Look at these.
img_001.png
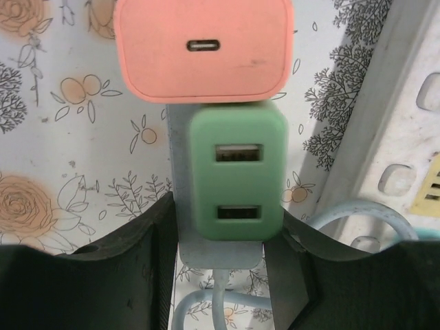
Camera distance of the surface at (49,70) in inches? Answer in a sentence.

The surface at (49,70) appears at a camera distance of 5.0 inches.

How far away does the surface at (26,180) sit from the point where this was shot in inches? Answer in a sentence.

The depth of the surface at (26,180) is 5.8 inches.

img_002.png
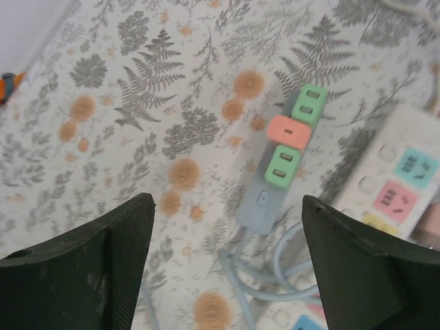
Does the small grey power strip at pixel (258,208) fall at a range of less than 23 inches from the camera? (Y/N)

Y

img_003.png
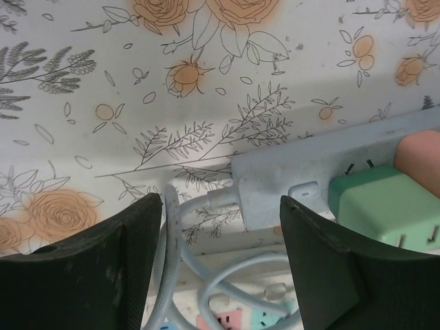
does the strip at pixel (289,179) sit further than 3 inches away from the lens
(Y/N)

Y

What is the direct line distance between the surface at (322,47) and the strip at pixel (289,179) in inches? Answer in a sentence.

The distance separating the surface at (322,47) and the strip at pixel (289,179) is roughly 3.0 inches.

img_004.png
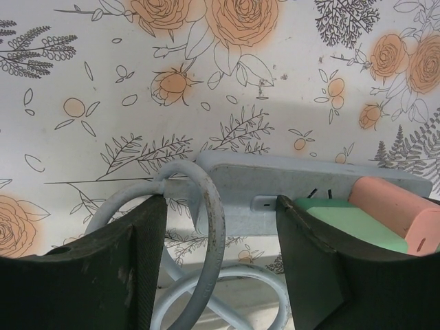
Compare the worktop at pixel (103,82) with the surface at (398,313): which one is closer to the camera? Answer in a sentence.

From the camera's viewpoint, the closer of the worktop at pixel (103,82) and the surface at (398,313) is the surface at (398,313).

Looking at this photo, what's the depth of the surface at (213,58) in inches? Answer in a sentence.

Measured from the camera, the surface at (213,58) is 5.5 inches away.

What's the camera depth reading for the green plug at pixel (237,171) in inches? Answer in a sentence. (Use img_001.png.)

Along the camera's viewing axis, the green plug at pixel (237,171) is 2.9 inches out.

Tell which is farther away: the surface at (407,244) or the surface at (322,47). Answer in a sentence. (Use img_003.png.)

Measured from the camera, the farther of the surface at (407,244) and the surface at (322,47) is the surface at (322,47).

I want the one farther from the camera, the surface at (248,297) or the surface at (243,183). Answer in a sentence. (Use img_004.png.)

Comparing how far the surface at (248,297) and the surface at (243,183) are from the camera, the farther is the surface at (248,297).

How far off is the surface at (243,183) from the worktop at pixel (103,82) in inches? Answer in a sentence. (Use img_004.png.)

The actual distance between the worktop at pixel (103,82) and the surface at (243,183) is close to 3.3 inches.

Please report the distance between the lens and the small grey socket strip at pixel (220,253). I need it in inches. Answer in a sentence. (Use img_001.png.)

Seen from the camera, the small grey socket strip at pixel (220,253) lies at a depth of 5.4 inches.

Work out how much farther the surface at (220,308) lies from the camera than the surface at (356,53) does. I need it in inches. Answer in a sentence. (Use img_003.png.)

Relative to the camera, the surface at (220,308) is deeper than the surface at (356,53) by 1.5 inches.

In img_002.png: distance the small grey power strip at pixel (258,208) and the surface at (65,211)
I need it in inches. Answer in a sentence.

The real-world distance between the small grey power strip at pixel (258,208) and the surface at (65,211) is approximately 11.0 inches.

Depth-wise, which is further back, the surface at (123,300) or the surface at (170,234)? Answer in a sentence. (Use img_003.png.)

Of the surface at (123,300) and the surface at (170,234), the one farther from the camera is the surface at (170,234).

